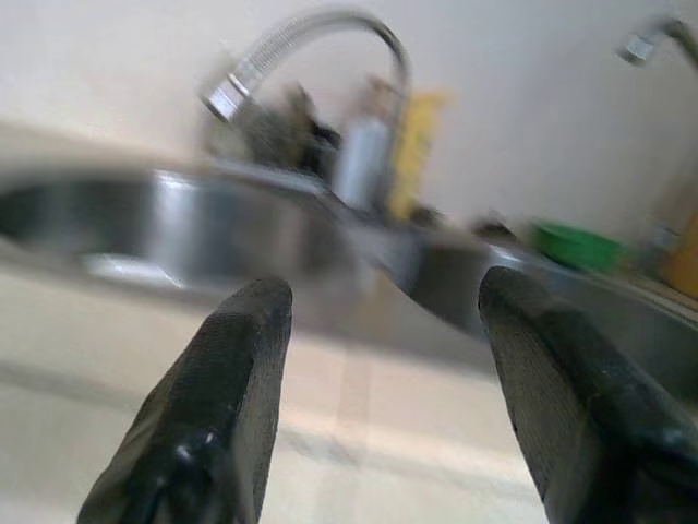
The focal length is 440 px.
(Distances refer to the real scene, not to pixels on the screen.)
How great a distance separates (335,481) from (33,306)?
18.1 cm

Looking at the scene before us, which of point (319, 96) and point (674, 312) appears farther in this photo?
point (319, 96)

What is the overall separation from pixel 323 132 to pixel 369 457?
22.06 inches

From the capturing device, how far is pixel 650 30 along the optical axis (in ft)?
1.684

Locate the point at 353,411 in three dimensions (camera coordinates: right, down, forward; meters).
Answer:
(0.002, 0.071, 0.204)

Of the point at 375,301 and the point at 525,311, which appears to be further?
the point at 375,301

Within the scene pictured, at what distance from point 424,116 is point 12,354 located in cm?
59.0

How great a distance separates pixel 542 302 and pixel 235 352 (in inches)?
2.15

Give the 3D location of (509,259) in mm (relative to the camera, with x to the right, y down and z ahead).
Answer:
(240, 4, 656)

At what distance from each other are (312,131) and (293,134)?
31mm

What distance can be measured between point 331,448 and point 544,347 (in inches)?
5.43

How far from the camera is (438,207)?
0.727 metres

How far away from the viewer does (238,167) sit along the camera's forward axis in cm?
66.6

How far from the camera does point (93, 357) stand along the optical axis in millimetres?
201

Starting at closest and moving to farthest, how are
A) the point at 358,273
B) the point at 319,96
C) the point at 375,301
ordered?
the point at 375,301
the point at 358,273
the point at 319,96

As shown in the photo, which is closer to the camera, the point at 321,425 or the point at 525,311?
the point at 525,311

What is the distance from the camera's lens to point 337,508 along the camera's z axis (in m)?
0.193

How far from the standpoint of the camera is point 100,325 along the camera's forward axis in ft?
0.745

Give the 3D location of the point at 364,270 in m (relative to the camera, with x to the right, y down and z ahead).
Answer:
(0.016, 0.013, 0.432)

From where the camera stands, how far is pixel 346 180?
2.191ft

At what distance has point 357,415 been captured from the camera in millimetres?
201

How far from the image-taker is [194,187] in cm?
63.2

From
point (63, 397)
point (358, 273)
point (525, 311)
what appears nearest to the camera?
point (525, 311)
